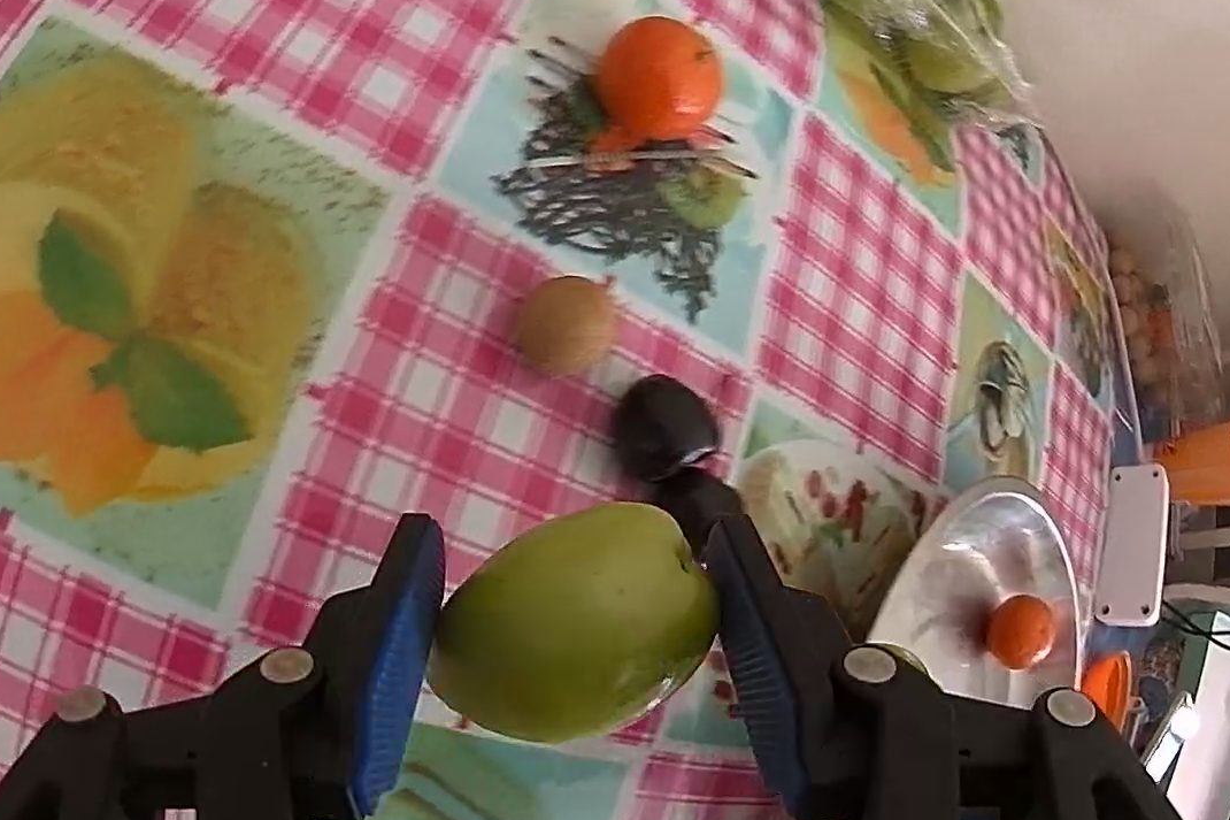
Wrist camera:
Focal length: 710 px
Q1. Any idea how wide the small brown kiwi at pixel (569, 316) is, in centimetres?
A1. 2.6 centimetres.

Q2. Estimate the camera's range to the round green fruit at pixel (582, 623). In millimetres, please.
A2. 99 millimetres.

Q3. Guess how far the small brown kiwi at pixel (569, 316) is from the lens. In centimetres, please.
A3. 17.6 centimetres.

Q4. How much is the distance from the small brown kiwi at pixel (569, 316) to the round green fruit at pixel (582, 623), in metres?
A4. 0.091 metres.

